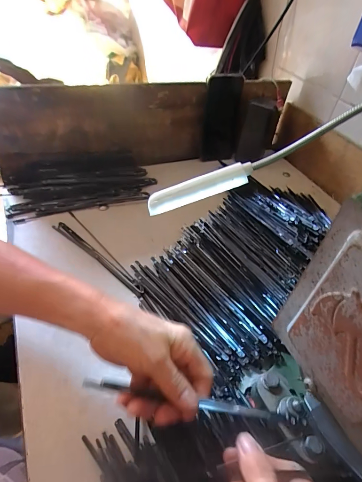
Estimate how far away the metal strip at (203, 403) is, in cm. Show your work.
Opposite edges: (83, 382), (284, 420)
Physical size ≈ 17.4 cm
Size in the image = √((284 − 83)² + (420 − 382)²) = 205 px
Focal length ≈ 310 px
Depth = focal length × physical size ÷ size in the image = 310 × 17.4 ÷ 205 = 26.3 cm
